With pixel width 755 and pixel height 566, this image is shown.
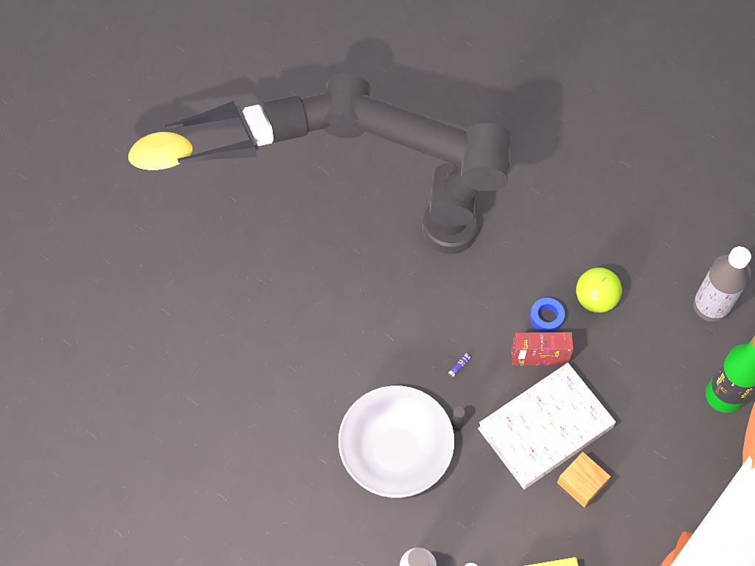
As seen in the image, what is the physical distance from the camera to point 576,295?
196.1 centimetres

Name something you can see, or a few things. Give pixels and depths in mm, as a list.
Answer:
- bottle (723,285): 1857 mm

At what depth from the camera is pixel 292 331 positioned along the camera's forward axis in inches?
77.57

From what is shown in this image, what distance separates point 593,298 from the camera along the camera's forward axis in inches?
75.99

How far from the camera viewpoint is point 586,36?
7.237 ft

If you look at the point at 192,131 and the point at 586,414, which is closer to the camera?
the point at 586,414

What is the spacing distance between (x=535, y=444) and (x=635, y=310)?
0.293 meters

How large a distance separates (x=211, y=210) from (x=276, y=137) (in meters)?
0.231

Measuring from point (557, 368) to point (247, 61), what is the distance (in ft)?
2.558

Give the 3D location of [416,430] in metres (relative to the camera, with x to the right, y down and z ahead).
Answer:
(0.061, 0.226, 1.894)

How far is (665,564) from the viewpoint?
1.774 metres

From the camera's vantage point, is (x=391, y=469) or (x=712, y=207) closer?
(x=391, y=469)

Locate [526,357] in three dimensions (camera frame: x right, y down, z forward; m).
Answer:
(0.232, 0.116, 1.911)

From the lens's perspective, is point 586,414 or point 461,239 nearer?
point 586,414

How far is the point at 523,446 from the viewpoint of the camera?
6.091ft

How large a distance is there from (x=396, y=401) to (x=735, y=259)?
1.807 feet

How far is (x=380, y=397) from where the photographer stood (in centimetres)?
188.9

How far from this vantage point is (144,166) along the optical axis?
1848mm
